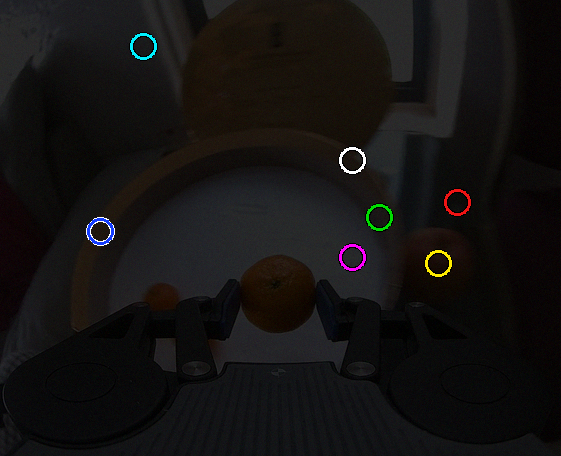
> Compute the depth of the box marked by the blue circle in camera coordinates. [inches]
About 13 inches
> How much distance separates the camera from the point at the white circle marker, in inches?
About 12 inches
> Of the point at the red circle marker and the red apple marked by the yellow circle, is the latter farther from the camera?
No
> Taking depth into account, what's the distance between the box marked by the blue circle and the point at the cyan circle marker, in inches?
About 14 inches
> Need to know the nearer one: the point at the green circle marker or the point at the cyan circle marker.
The point at the green circle marker
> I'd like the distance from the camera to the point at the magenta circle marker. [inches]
About 11 inches
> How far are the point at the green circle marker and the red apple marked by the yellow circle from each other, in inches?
About 4 inches
